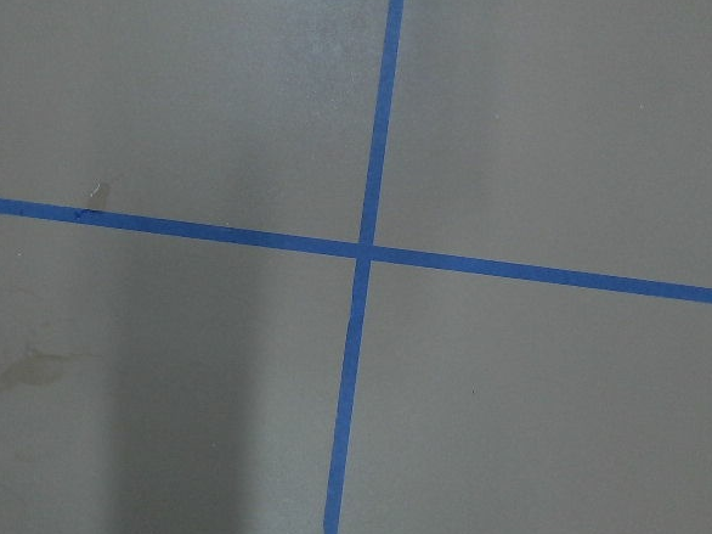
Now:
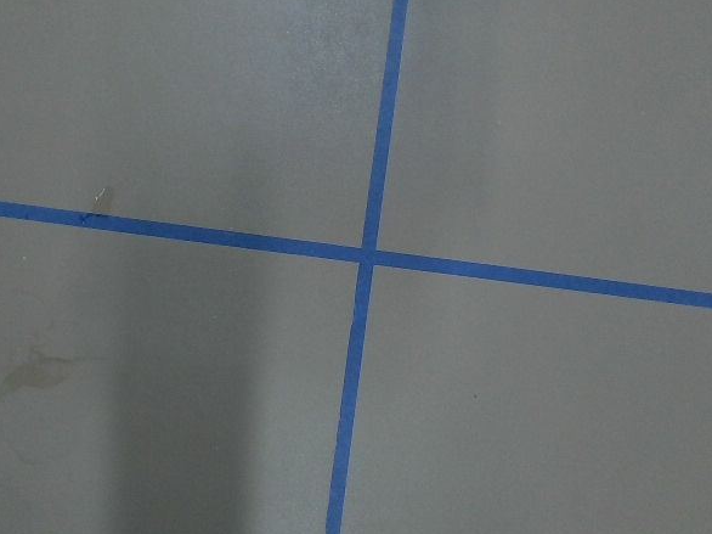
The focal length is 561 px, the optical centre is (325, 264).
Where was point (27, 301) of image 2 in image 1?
[22, 298]
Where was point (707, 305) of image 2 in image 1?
[708, 300]
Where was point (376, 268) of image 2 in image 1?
[373, 263]
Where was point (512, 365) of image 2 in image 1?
[510, 361]
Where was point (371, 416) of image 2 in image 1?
[368, 413]
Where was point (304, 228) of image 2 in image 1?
[301, 223]
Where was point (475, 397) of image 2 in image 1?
[474, 393]
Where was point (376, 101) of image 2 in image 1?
[372, 95]
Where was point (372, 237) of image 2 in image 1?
[369, 233]
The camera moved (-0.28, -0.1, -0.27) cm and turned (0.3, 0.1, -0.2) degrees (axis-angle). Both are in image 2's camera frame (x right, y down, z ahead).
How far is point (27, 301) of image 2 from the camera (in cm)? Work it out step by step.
Same point in image 1: (22, 298)
Lens distortion: small
Corrected for the turn = (22, 298) rotated by (-0.3, -0.1, 0.2) degrees = (21, 300)
Shift in x = 21 - 27 = -6 px, too small to triangulate
Depth ≈ 37.1 cm
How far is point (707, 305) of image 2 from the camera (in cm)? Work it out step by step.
Same point in image 1: (708, 300)
Lens distortion: small
Corrected for the turn = (708, 300) rotated by (-0.3, -0.1, 0.2) degrees = (707, 304)
Shift in y = 304 - 305 = -1 px, too small to triangulate
Depth ≈ 38.5 cm
